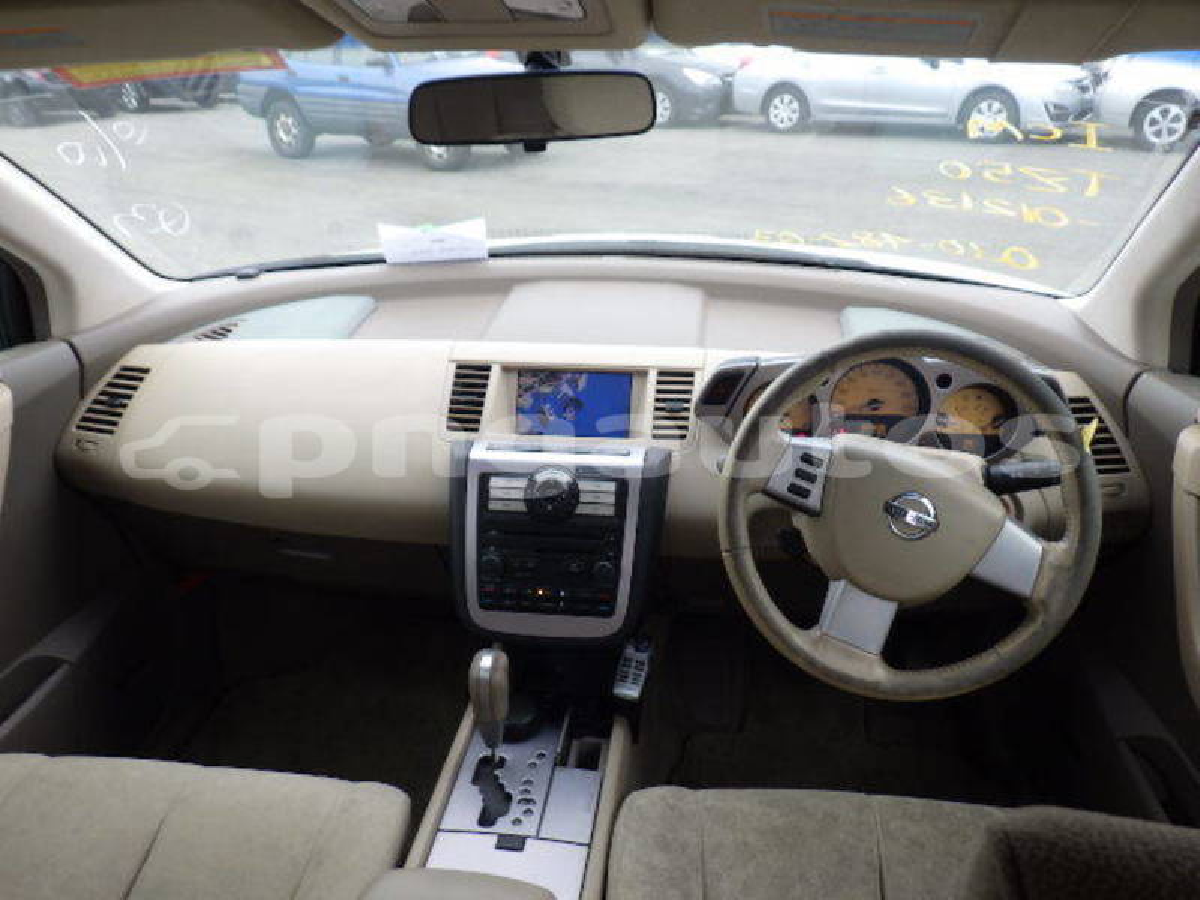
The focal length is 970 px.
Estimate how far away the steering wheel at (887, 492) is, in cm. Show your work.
Edges: (719, 514), (1102, 514)
Actual span ≈ 40.0 cm
Span in pixels = 1102 − 719 = 383 px
Distance = focal length × actual span / span in pixels = 970 × 40.0 / 383 = 101.3 cm
